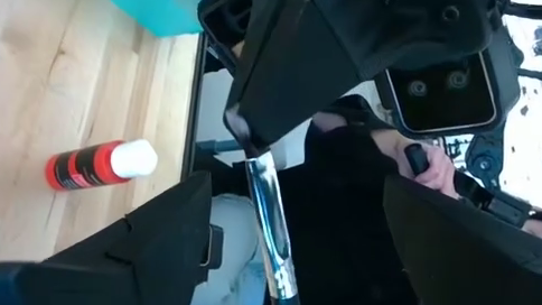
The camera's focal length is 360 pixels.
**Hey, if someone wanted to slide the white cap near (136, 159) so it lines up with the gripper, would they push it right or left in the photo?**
right

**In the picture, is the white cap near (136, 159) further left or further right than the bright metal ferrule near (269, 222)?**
left

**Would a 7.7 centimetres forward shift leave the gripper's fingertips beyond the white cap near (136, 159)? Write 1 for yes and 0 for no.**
0

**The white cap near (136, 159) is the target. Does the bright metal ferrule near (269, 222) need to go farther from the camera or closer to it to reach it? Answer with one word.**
farther

